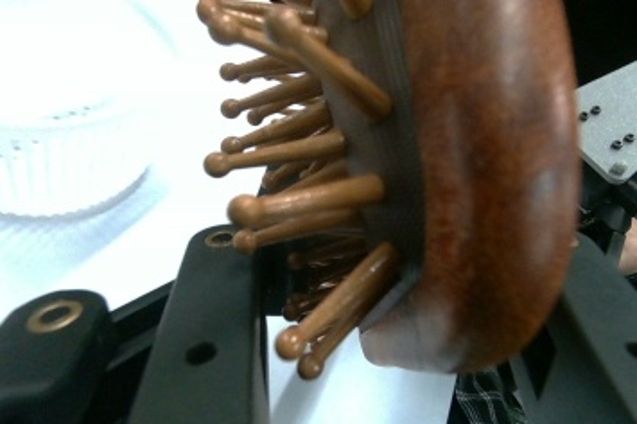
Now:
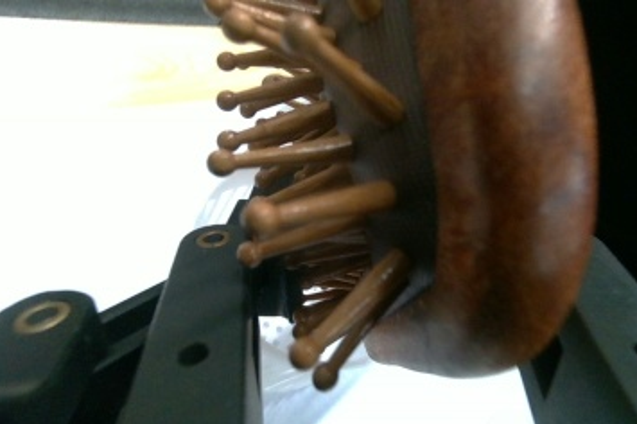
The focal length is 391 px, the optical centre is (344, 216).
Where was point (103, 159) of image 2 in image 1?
out of view
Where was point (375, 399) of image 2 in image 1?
[175, 218]
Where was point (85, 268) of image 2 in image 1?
out of view
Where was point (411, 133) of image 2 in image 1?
on the gripper
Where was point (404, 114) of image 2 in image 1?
on the gripper
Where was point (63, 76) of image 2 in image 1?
out of view
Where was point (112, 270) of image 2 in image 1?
out of view
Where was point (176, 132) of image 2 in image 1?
out of view
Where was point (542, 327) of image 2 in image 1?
on the gripper
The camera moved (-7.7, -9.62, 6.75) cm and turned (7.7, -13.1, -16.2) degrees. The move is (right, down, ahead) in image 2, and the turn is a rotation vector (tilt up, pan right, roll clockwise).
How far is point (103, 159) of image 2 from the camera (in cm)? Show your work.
Match in image 1: out of view, so can't triangulate
Estimated depth: about 22.3 cm
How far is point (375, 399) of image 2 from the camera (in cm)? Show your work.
Match in image 1: (175, 218)
Lens distortion: small
With the camera's turn undone = (175, 218) rotated by (-7.7, 13.1, 16.2) degrees = (270, 236)
Disparity in y = 236 - 399 = -163 px
Pixels from centre = 236 - 216 = 20 px
Depth = (focal length * move down - pixels from centre * move ahead) / disparity = (391 * (-9.62) - 20 * 6.75) / (-163) = (-3761.42 - 135) / (-163) = -3896.42 / (-163) = 23.9 cm
